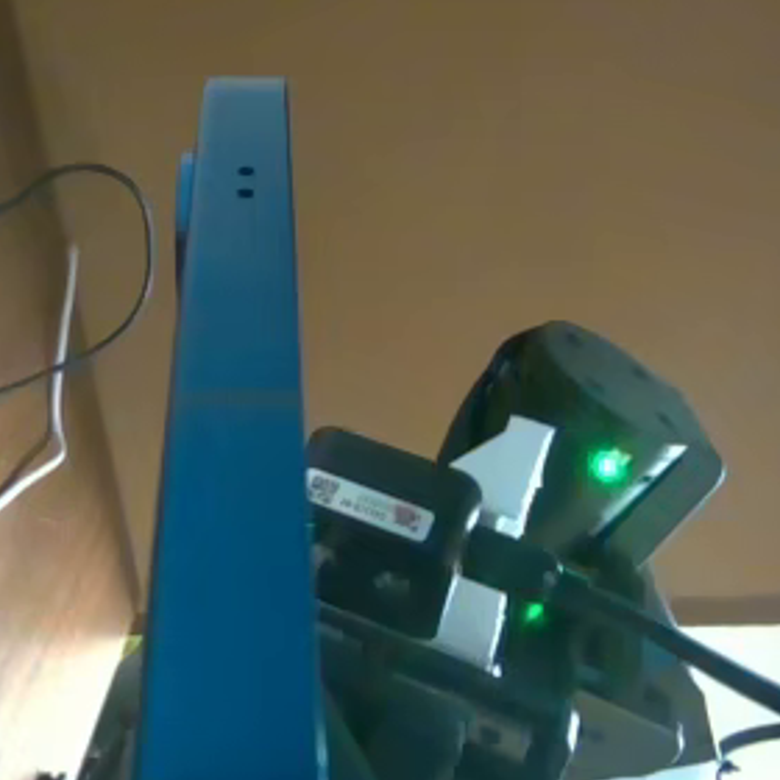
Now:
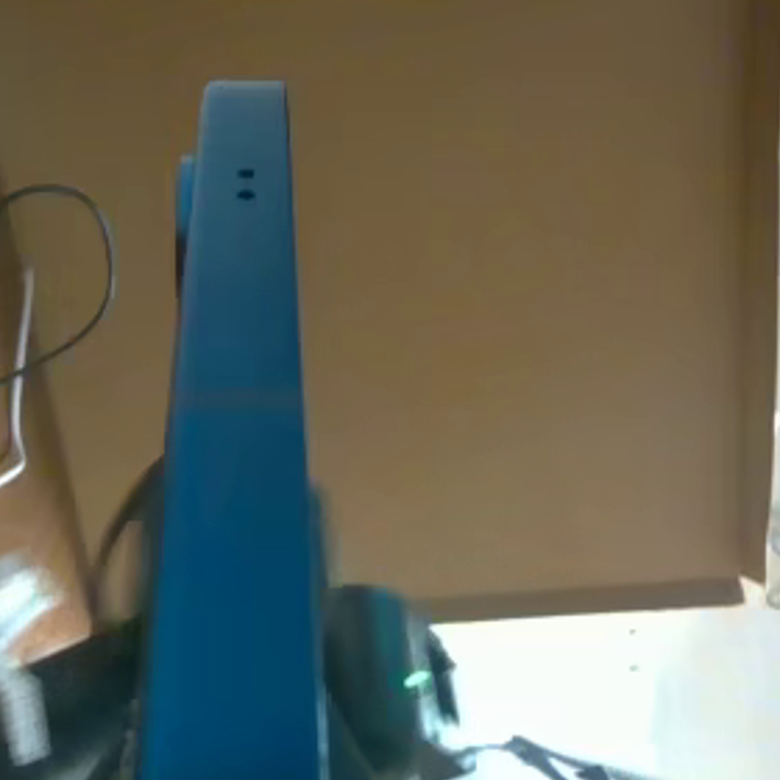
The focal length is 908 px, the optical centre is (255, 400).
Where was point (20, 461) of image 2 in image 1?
[60, 452]
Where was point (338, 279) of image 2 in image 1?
[402, 263]
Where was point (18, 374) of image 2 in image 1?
[59, 361]
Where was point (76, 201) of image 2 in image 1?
[123, 175]
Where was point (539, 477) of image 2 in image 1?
hidden
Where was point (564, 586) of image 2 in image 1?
hidden
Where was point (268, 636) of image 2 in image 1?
on the gripper
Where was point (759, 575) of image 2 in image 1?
out of view
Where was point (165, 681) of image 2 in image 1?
on the gripper
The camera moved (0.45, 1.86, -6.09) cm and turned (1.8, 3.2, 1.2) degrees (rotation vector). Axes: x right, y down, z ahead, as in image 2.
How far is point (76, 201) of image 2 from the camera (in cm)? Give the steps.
Same point in image 1: (123, 175)
Lens distortion: small
With the camera's turn undone = (123, 175) rotated by (-1.8, -3.2, -1.2) degrees = (67, 206)
Disparity in x = 67 − 76 = -9 px, too small to triangulate
Depth ≈ 95.6 cm
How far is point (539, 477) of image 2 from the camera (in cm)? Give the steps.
Same point in image 1: hidden, so can't triangulate
Depth ≈ 100.5 cm
